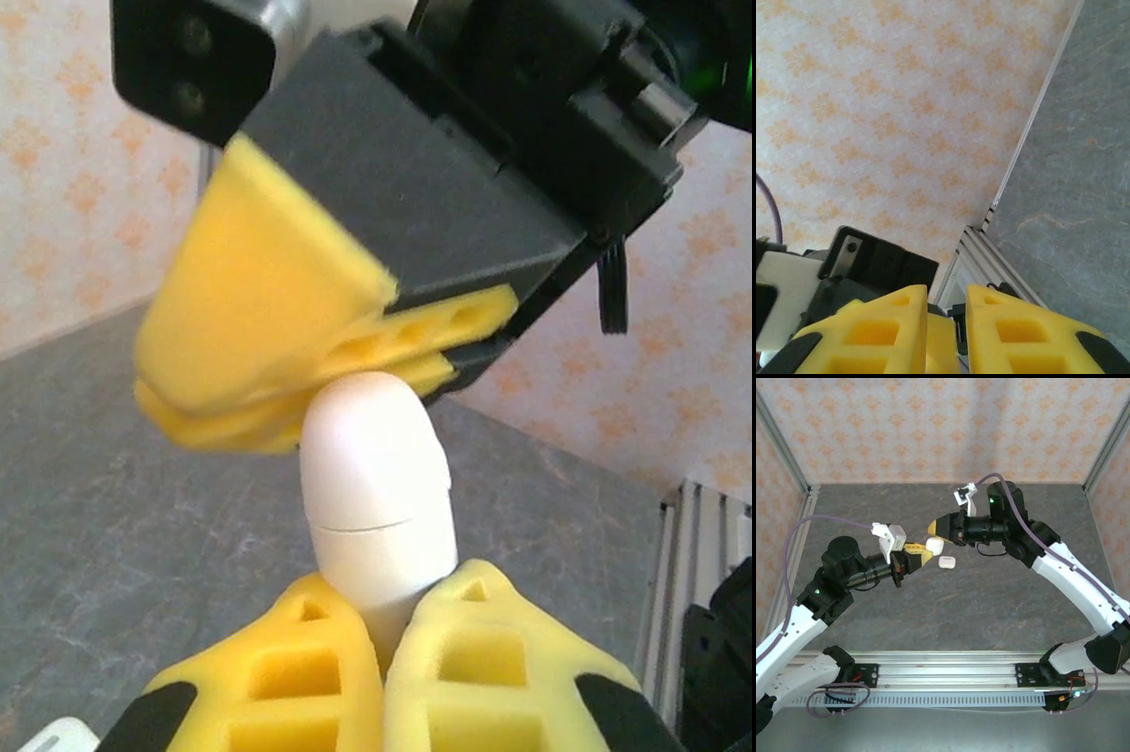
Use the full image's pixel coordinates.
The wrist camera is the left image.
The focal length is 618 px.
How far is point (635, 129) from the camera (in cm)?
11.1
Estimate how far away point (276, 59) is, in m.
0.14
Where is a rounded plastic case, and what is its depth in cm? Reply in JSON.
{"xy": [373, 500], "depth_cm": 8.1}
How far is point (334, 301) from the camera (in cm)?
8.4
